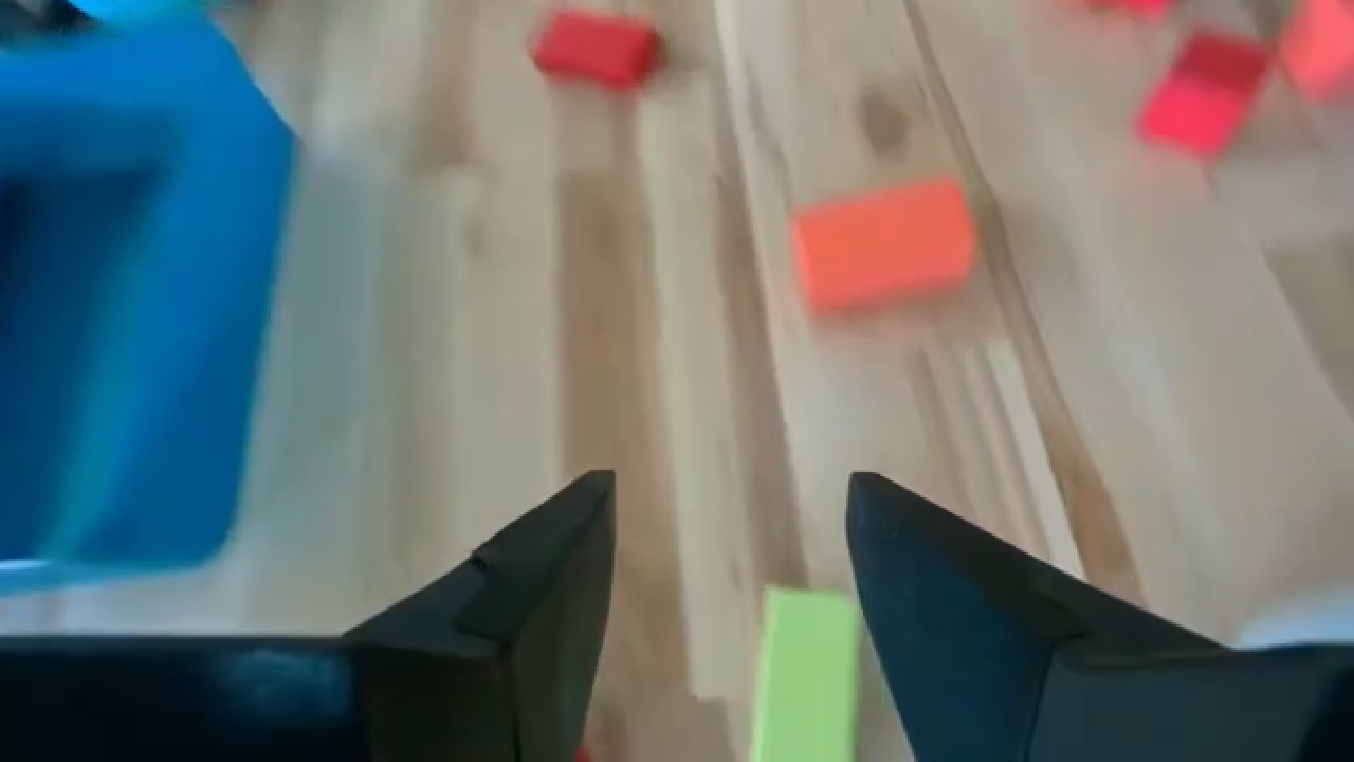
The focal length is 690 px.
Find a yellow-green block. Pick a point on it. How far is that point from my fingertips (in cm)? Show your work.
Where the fingertips would meet: pixel (745, 507), depth ~ 11.0 cm
Yellow-green block: pixel (811, 633), depth ~ 21.6 cm
Ahead = object depth - fingertip depth = 21.6 - 11.0 = 10.6 cm
Right of the fingertips ~ 3.1 cm
Down from the fingertips ~ 5.9 cm
Total distance = sqrt(ahead**2 + right**2 + down**2) = sqrt(10.6**2 + 3.1**2 + 5.9**2) = 12.5 cm
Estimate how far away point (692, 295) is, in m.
0.29
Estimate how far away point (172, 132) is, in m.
0.37
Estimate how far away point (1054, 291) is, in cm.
26.0
